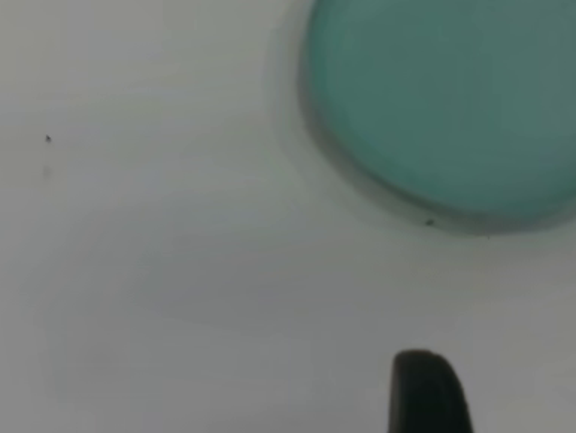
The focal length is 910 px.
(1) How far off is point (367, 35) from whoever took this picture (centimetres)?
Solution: Looks like 52.9 centimetres.
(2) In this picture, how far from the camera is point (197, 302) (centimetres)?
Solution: It's about 46.1 centimetres away.
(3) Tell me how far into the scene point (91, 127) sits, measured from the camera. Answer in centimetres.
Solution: Approximately 50.2 centimetres.
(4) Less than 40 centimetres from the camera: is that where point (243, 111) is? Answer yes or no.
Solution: No.
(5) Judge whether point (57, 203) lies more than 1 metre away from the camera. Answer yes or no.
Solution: No.
